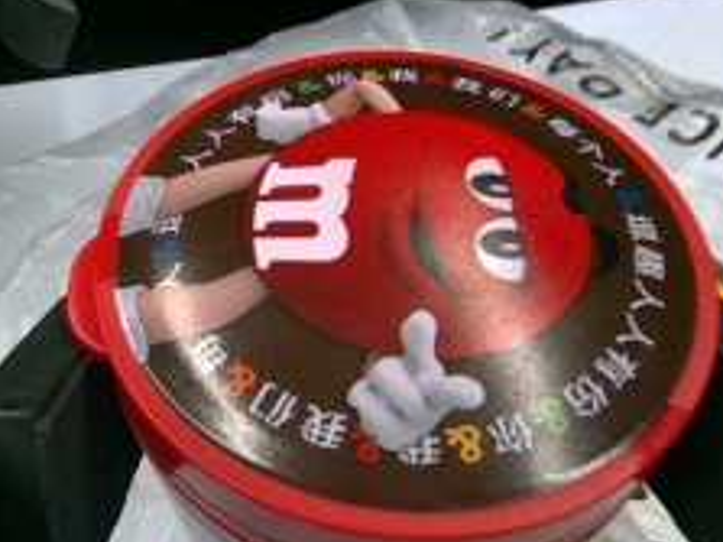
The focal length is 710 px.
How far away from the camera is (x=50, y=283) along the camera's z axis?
0.704 feet

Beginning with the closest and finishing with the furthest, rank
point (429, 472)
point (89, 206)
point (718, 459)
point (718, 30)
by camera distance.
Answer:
point (429, 472)
point (718, 459)
point (89, 206)
point (718, 30)

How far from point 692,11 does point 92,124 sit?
364 millimetres

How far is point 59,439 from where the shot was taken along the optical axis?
60 millimetres

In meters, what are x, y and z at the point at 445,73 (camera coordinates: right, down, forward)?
(0.009, -0.022, 0.079)

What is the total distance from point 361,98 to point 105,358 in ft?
0.121

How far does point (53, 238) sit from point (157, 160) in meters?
0.172

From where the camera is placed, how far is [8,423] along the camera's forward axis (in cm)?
5.7

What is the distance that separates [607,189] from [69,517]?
59 millimetres

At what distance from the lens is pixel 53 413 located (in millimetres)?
59

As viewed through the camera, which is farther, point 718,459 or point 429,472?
point 718,459

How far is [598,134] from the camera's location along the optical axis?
7.4cm

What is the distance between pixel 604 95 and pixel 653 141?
24 millimetres

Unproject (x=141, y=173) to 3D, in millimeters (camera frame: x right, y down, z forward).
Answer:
(-22, -10, 69)

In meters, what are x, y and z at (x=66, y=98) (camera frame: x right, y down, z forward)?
(-0.153, -0.089, 0.356)

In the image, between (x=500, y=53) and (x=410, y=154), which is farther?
(x=500, y=53)

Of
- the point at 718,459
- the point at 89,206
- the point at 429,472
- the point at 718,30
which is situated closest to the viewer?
the point at 429,472

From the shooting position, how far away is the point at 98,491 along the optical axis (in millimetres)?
69

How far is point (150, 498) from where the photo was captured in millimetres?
229

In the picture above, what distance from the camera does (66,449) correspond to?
62mm

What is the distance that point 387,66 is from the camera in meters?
0.079
